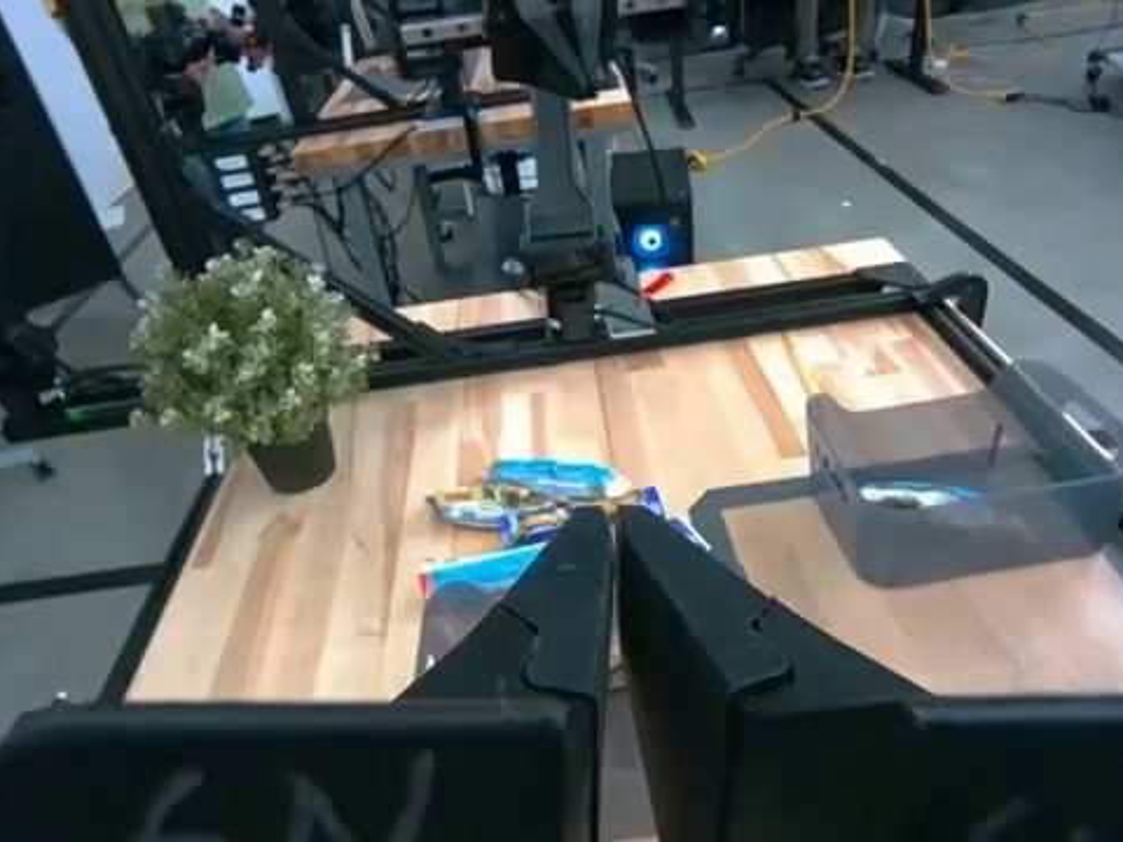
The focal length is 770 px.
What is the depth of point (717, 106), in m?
4.389
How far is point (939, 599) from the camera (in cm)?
51.5
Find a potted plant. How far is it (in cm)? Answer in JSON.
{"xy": [253, 359], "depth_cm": 56.9}
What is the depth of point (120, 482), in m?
2.146
